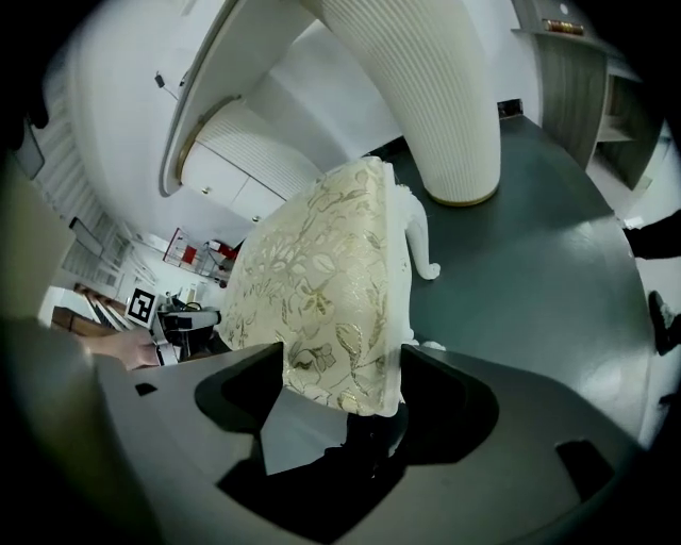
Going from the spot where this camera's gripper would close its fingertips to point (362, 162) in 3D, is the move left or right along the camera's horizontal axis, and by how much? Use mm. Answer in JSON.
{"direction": "right", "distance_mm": 28}

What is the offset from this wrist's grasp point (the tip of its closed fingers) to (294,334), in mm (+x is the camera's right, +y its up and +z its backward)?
(-30, 1, -12)

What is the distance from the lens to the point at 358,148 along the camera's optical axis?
2.414ft

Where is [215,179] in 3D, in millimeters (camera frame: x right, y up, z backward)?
(-440, 313, -435)

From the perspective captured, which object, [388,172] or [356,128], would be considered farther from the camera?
[356,128]

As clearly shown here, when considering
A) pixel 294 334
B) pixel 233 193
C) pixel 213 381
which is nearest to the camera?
pixel 213 381

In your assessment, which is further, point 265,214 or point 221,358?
point 265,214

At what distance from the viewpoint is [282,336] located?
114 millimetres

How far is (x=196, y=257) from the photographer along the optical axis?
2170mm

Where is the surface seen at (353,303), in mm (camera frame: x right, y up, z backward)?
(8, -22, -98)

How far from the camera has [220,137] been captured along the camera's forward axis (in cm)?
33.6

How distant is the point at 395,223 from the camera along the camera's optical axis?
4.91 inches

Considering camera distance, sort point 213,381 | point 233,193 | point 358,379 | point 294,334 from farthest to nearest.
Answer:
1. point 233,193
2. point 294,334
3. point 358,379
4. point 213,381

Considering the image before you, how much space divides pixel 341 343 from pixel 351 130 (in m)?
0.918

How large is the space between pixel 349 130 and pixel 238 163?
55.7 centimetres

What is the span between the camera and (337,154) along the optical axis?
774mm

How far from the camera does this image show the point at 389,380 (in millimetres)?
94

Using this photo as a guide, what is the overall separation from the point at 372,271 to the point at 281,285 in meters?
0.079

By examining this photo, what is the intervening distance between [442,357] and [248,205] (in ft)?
2.297

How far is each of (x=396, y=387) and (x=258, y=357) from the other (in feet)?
0.313

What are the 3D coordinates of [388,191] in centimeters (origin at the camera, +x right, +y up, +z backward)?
(4.2, 6.9, -13.2)

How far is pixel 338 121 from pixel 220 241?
7.111 ft

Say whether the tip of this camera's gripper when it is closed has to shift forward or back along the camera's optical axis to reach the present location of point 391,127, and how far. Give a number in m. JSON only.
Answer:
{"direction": "forward", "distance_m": 0.500}

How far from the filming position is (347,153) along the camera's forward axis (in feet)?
2.515

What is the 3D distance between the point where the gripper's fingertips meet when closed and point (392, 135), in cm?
93.1

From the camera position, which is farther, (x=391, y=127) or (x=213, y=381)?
(x=391, y=127)

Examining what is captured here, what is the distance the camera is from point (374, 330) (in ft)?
0.291
